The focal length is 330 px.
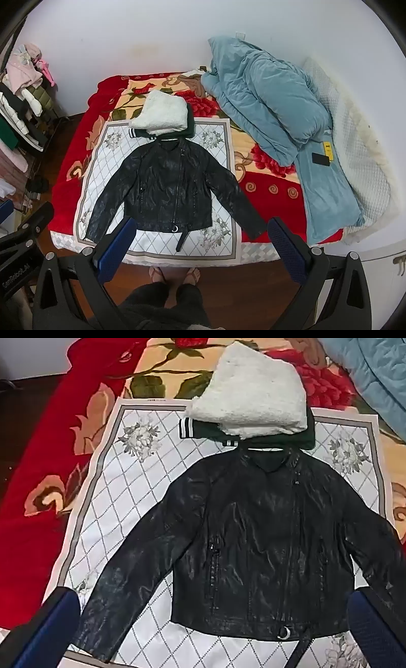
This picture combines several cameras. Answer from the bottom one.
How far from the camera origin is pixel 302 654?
57.4 centimetres

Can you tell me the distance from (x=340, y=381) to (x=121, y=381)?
0.74 m

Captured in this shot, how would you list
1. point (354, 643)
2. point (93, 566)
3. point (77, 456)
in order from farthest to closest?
point (77, 456)
point (93, 566)
point (354, 643)

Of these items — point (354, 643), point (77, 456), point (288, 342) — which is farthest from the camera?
point (288, 342)

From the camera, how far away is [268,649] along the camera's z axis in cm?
59.1

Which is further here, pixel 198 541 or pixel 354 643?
pixel 198 541

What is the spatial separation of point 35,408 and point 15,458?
13.86 inches

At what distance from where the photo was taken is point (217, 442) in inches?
33.87

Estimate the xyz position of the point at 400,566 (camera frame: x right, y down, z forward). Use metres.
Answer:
(0.454, 0.150, 0.636)

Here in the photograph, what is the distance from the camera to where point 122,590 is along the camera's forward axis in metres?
0.67

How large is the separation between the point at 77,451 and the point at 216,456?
16.05 inches

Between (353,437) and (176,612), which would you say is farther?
(353,437)

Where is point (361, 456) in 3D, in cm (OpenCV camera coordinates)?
(43.5, -12.5, 80.7)

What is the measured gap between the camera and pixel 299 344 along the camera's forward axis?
103.8 centimetres

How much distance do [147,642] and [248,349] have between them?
30.29 inches

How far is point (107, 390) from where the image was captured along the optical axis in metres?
1.00

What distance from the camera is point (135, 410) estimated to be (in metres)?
0.95

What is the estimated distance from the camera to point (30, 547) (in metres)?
0.74

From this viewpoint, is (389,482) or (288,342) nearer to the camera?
(389,482)

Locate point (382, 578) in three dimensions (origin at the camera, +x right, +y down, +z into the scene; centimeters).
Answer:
(40.3, 17.4, 63.4)

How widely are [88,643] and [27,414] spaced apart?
1.47m

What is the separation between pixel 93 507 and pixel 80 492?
0.221 feet

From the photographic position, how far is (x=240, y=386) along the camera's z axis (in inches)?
30.13
